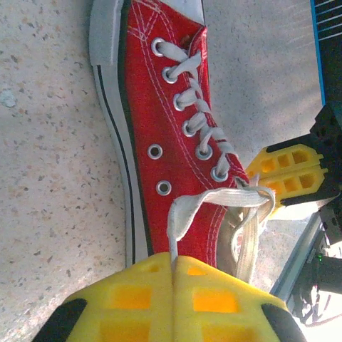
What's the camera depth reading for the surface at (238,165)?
approximately 6.3 in

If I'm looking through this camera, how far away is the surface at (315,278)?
approximately 18.5 in

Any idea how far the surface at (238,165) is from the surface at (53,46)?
approximately 4.7 in

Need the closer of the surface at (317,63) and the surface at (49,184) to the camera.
the surface at (49,184)

